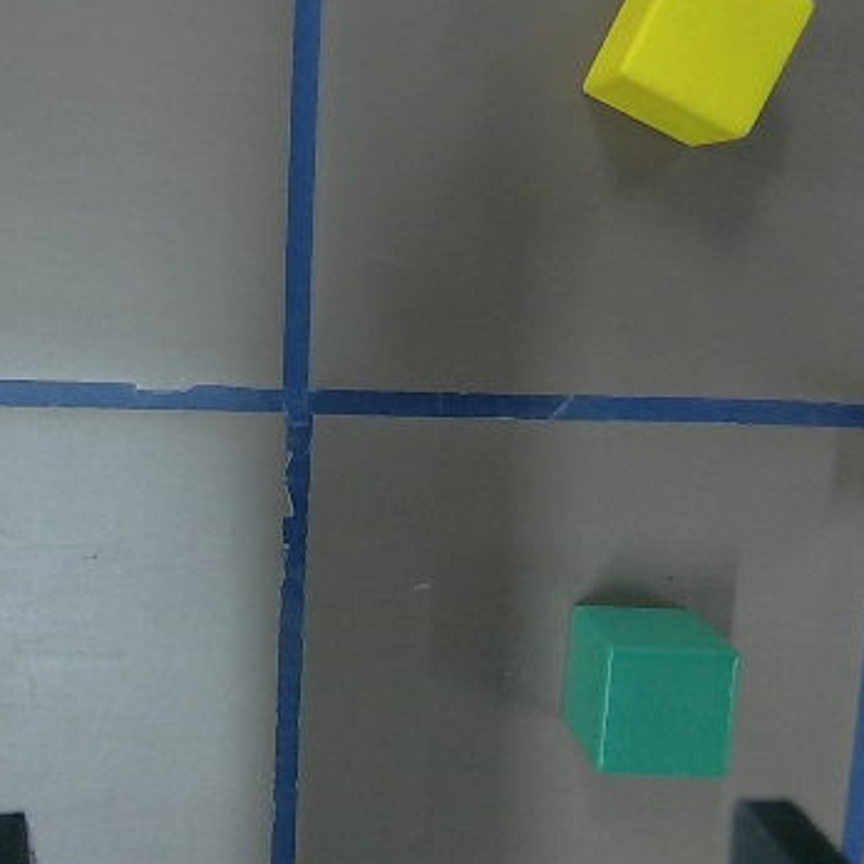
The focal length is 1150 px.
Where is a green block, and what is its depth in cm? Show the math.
Pixel: (654, 676)
Edge pixels: (566, 688), (735, 695)
Apparent size = sqrt((735 - 566)**2 + (695 - 688)**2) = 169 px
Actual size ~ 6.4 cm
Depth = focal length * actual size / apparent size = 1150 * 6.4 / 169 = 43.6 cm
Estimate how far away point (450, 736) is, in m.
0.473
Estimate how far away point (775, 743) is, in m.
0.478
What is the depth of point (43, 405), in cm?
44.6
